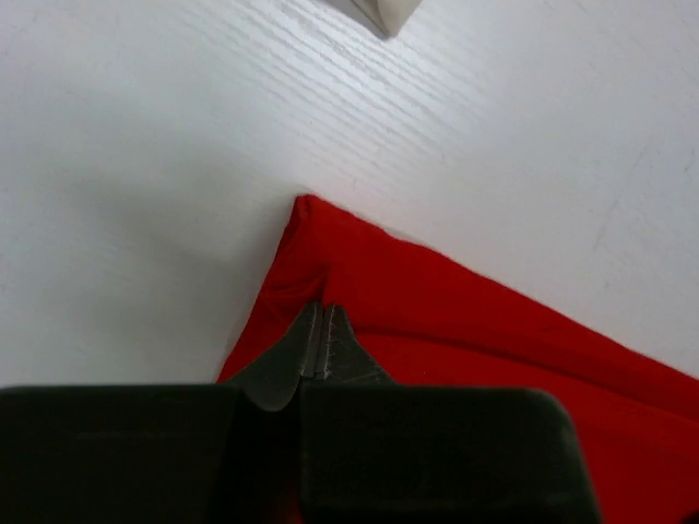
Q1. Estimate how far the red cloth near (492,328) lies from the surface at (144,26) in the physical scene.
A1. roughly 0.208m

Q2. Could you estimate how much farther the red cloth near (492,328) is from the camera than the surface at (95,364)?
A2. It's 0.040m deeper.

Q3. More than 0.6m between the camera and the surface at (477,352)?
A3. no

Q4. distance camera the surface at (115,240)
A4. Approximately 0.174m.

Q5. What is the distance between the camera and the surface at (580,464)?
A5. About 0.032m.

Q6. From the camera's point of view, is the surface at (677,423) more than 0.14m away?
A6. yes

